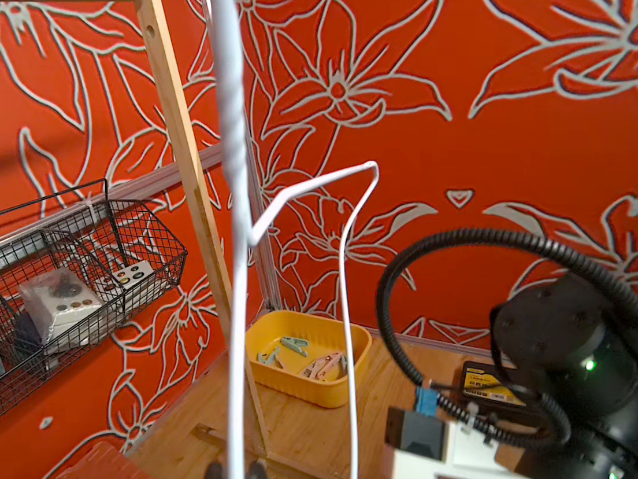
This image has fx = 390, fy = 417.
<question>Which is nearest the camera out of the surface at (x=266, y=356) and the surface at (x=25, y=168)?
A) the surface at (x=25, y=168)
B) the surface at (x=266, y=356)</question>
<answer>A) the surface at (x=25, y=168)</answer>
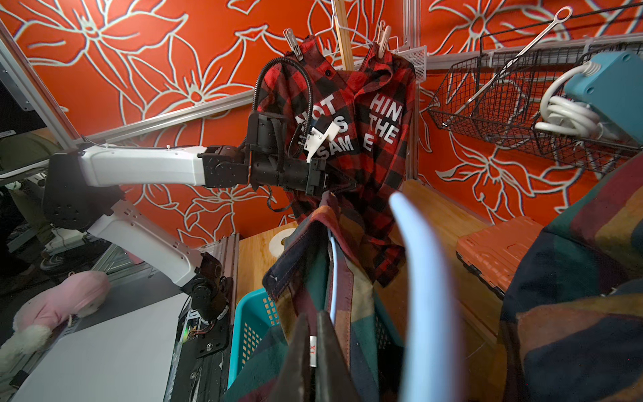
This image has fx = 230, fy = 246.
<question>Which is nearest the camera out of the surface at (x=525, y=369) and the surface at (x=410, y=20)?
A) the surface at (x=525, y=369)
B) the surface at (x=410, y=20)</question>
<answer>A) the surface at (x=525, y=369)</answer>
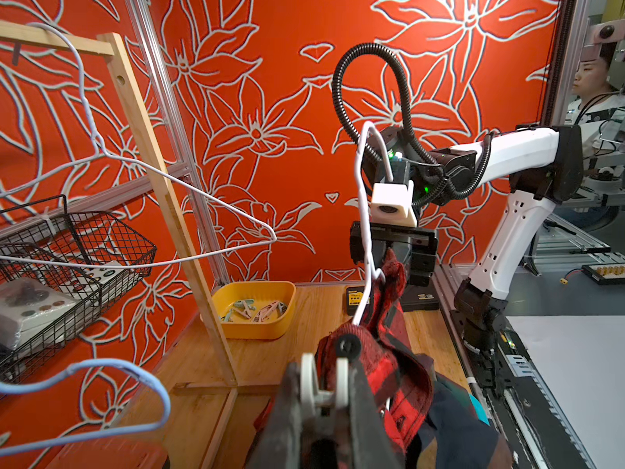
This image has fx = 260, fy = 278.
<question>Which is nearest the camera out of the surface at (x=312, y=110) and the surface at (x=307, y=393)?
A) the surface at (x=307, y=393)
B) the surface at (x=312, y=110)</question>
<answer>A) the surface at (x=307, y=393)</answer>
